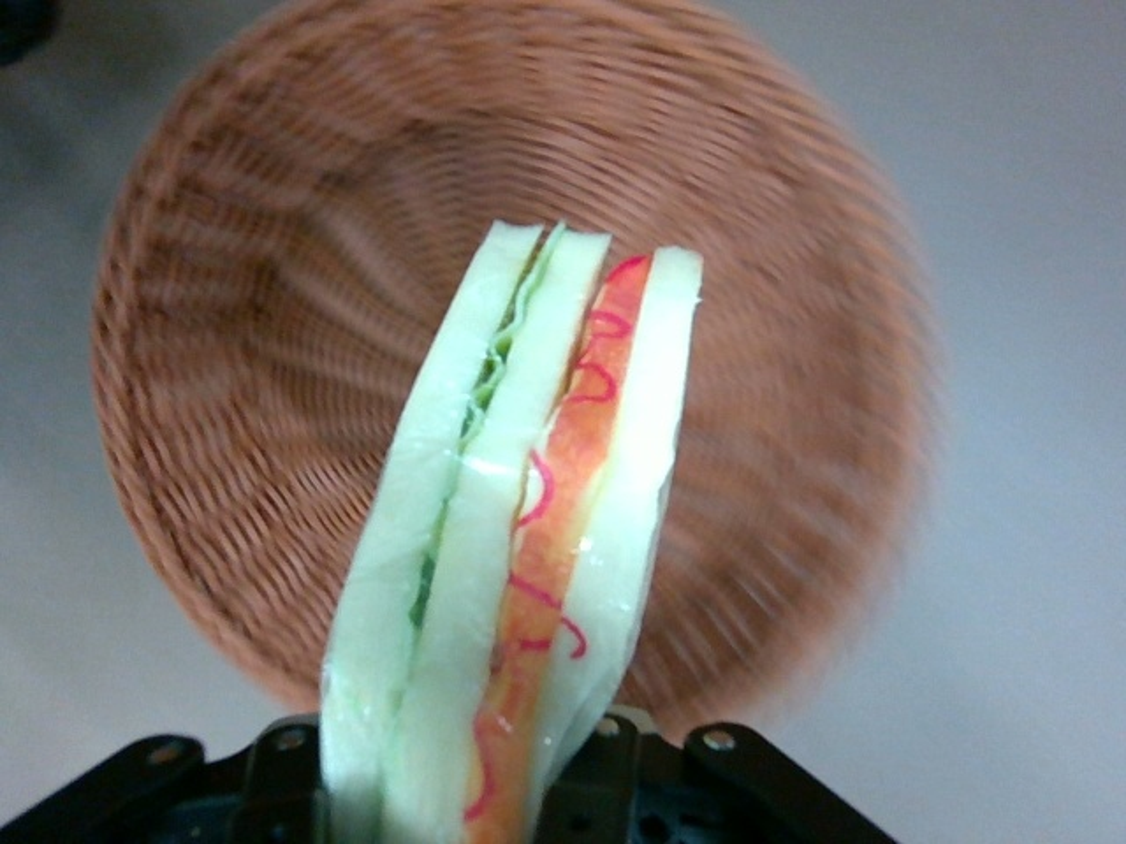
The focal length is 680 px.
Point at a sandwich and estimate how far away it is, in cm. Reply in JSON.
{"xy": [482, 640], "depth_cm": 10.6}
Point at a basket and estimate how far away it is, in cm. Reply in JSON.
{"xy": [314, 192], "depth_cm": 26.4}
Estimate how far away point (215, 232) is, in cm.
25.6
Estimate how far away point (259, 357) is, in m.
0.282
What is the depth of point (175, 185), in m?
0.240
